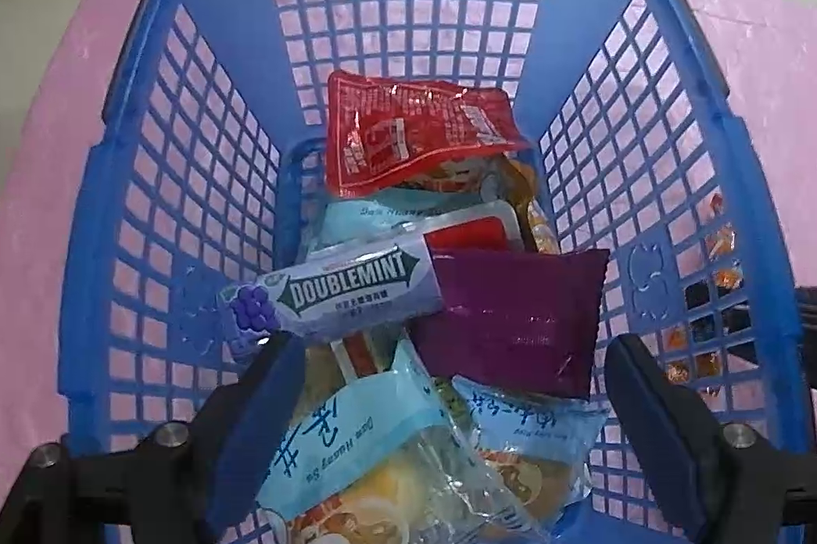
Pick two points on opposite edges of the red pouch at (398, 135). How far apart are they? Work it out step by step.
Real size ~ 8.5 cm
Endpoints: (326, 134), (523, 139)
Apparent size = sqrt((523 - 326)**2 + (139 - 134)**2) = 197 px
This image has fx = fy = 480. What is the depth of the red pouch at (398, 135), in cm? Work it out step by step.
Depth = focal length * real size / apparent size = 480 * 8.5 / 197 = 20.7 cm
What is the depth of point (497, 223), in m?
0.183
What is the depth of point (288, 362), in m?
0.104
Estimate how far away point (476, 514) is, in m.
0.124
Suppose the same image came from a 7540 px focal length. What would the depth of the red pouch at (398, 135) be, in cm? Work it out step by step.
Depth = focal length * real size / apparent size = 7540 * 8.5 / 197 = 325.3 cm
